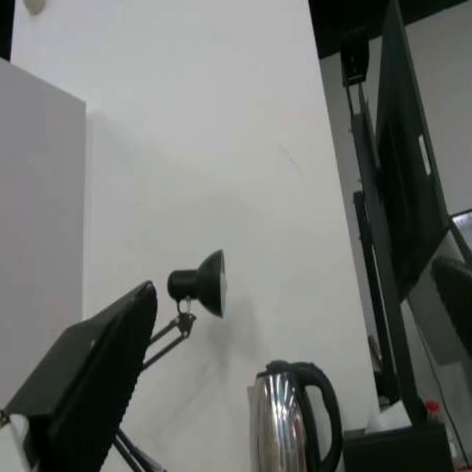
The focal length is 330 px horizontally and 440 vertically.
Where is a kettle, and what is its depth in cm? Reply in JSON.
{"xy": [286, 462], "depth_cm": 69.5}
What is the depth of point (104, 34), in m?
1.178
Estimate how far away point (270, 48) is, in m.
0.999
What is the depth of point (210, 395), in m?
0.929
